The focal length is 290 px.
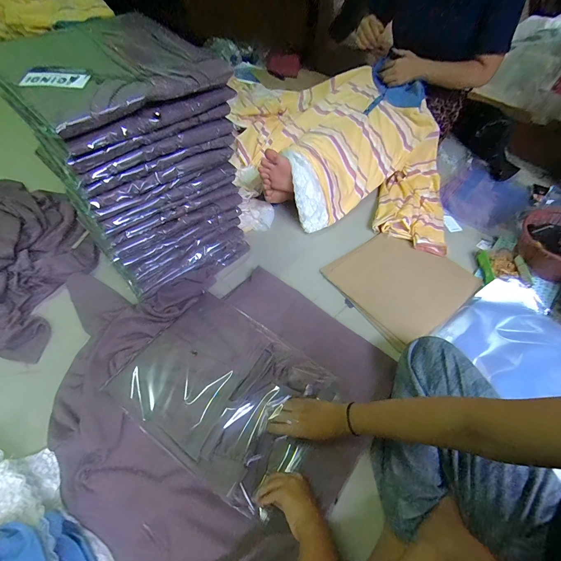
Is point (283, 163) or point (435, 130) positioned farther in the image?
point (435, 130)

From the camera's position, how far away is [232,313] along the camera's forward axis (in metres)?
0.618

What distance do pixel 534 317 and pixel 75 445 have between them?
0.923m

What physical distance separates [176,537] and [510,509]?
0.451m

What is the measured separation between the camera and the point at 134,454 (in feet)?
1.557

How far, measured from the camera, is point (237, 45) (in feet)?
4.308

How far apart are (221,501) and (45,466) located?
29.8cm

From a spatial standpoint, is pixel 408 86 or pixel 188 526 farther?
pixel 408 86

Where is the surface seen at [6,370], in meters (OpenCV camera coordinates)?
(-0.536, 0.176, 0.574)

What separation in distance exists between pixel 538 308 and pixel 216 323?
71.4 centimetres

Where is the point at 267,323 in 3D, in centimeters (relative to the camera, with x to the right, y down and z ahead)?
(-2.6, 9.0, 61.2)

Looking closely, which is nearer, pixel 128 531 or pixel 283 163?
pixel 128 531

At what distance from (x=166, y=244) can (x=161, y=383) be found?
0.844 feet

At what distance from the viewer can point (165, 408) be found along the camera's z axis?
497mm

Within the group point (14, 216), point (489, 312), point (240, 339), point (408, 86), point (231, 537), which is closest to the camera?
point (231, 537)

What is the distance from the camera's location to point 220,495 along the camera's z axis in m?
0.441

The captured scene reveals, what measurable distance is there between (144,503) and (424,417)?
0.427 metres

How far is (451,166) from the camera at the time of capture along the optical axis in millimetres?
1004

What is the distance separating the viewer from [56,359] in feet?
1.947

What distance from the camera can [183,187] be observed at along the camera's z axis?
1.711 ft

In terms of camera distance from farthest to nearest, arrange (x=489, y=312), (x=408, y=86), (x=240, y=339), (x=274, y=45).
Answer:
(x=274, y=45), (x=408, y=86), (x=489, y=312), (x=240, y=339)

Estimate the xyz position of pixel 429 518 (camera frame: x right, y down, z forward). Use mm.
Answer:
(199, 318, 392)

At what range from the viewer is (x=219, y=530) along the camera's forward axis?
16.81 inches
